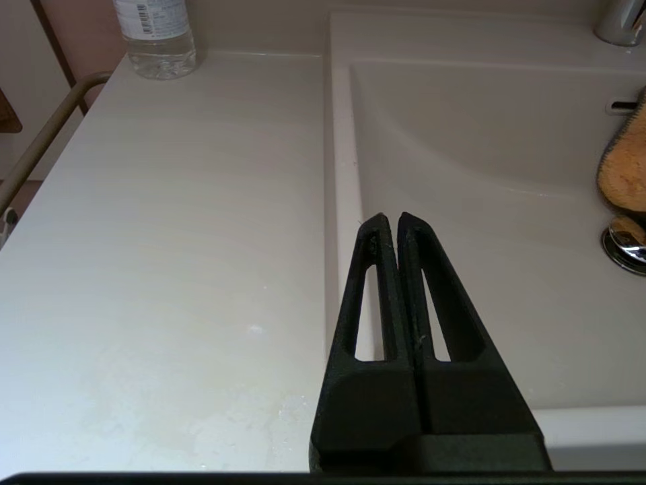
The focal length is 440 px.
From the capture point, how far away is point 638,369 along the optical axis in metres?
0.329

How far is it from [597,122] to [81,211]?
0.482 metres

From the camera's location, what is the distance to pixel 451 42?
436mm

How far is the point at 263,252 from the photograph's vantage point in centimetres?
32.4

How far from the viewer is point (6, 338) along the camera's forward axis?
0.901ft

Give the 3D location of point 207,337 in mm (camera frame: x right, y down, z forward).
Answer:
(-71, 59, 276)

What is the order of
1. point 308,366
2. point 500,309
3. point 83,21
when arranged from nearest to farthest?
point 308,366, point 500,309, point 83,21

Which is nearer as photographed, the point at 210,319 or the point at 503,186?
the point at 210,319

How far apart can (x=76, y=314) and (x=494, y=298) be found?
0.315m

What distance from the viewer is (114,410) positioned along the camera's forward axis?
244 millimetres

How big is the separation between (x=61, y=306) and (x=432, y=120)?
352 mm

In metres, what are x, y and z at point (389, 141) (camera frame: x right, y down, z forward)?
(0.067, -0.101, 0.436)

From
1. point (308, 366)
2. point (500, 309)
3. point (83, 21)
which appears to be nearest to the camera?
point (308, 366)

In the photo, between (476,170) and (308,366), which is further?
(476,170)

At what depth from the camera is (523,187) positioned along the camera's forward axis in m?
0.466

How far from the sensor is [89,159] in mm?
390

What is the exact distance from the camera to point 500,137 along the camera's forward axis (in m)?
0.442

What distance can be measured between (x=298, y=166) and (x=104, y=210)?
6.25 inches

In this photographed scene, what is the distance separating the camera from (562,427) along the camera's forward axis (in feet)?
0.607

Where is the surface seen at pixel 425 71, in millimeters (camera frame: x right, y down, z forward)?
(97, -161, 407)

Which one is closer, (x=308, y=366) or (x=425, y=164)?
(x=308, y=366)

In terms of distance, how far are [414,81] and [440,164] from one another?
0.090 m

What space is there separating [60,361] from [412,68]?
0.361 meters
